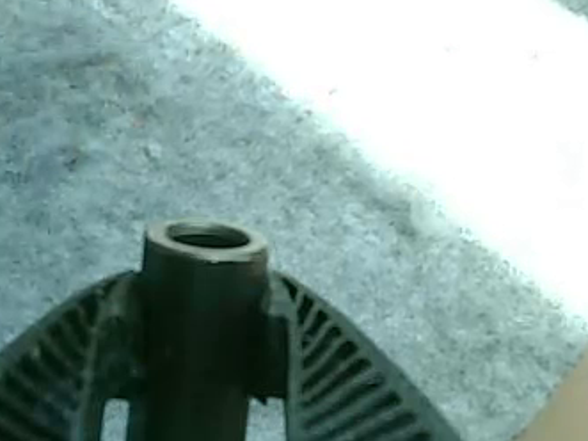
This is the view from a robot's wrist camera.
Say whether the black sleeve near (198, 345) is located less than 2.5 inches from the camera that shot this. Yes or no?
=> no
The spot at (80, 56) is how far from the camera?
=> About 8.9 inches.
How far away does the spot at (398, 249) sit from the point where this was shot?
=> Estimated at 8.9 inches.
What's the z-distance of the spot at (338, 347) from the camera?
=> Roughly 4.4 inches.
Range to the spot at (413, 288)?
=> 8.8 inches, roughly.
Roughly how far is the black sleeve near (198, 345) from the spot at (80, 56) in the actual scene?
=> Somewhere around 5.2 inches.
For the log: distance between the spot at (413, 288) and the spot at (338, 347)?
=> That's roughly 4.5 inches.
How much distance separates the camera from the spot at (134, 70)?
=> That's 9.0 inches.
